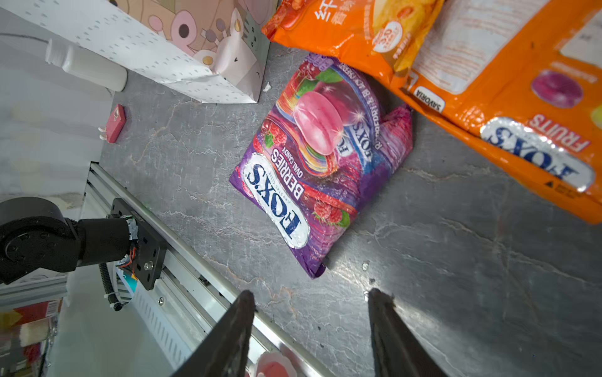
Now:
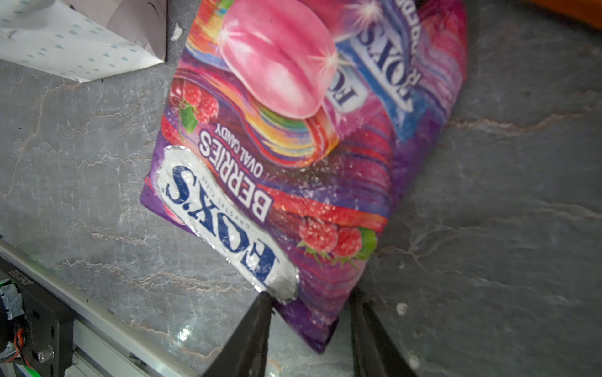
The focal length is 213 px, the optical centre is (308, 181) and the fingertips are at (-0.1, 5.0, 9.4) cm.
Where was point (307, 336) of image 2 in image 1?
[311, 264]
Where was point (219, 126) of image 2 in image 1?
[285, 149]
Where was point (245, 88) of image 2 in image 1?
[302, 134]
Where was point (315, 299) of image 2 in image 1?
[315, 243]
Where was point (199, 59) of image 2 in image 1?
[281, 114]
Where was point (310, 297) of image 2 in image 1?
[313, 242]
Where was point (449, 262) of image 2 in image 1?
[393, 243]
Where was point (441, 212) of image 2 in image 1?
[393, 215]
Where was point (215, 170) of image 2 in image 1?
[277, 170]
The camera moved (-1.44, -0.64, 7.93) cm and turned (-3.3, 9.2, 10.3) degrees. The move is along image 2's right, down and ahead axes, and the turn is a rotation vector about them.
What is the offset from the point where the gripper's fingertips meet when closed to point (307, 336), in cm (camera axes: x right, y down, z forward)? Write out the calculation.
In image 1: (311, 264)
Lens distortion: small
Without the rotation = (311, 264) rotated by (3.3, -9.2, -10.3) degrees = (291, 252)
Disparity in y = 252 − 336 = -84 px
Pixels from centre = 252 − 181 = 71 px
Depth = (focal length × move down − pixels from centre × move ahead) ÷ disparity = (213 × (-0.64) − 71 × 7.93) ÷ (-84) = (-136.32 − 563.03) ÷ (-84) = -699.35 ÷ (-84) = 8.3 cm
Right of the camera ≈ -0.1 cm
Down from the camera ≈ 5.7 cm
From the fingertips = (right, down, depth) − fingertips = (-0.1, 5.7, 8.3) − (-0.1, 5.0, 9.4) = (0.0, 0.7, -1.1) cm
Between the fingers? yes
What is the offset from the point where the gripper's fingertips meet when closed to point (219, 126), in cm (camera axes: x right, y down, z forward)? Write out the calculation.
In image 1: (285, 149)
Lens distortion: small
Without the rotation = (285, 149) rotated by (3.3, -9.2, -10.3) degrees = (242, 143)
Disparity in x = 242 − 219 = 23 px
Pixels from centre = 242 − 308 = -66 px
Depth = (focal length × move right − pixels from centre × move ahead) ÷ disparity = (213 × (-1.44) − (-66) × 7.93) ÷ 23 = (-306.72 − (-523.38)) ÷ 23 = 216.66 ÷ 23 = 9.4 cm
Right of the camera ≈ -3.9 cm
Down from the camera ≈ -2.2 cm
From the fingertips = (right, down, depth) − fingertips = (-3.9, -2.2, 9.4) − (-0.1, 5.0, 9.4) = (-3.8, -7.2, 0.0) cm
Between the fingers? no
